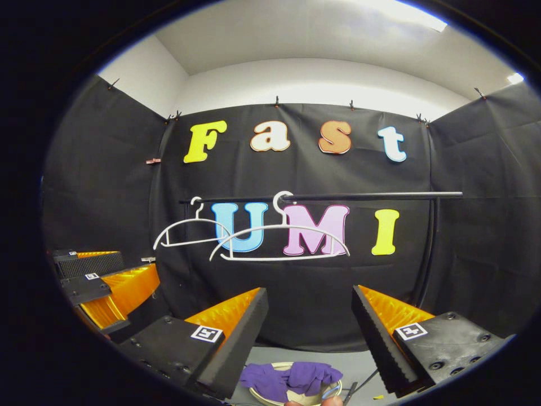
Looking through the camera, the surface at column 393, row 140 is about 90.6cm away.
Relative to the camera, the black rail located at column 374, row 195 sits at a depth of 33.4cm.
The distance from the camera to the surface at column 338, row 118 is 97.8cm.
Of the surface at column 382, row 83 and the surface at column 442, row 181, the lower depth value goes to the surface at column 442, row 181.
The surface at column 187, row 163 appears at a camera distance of 103.4cm.
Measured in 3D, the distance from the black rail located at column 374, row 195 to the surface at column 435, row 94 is 225.0cm.
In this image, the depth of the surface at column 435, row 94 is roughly 100.9cm.
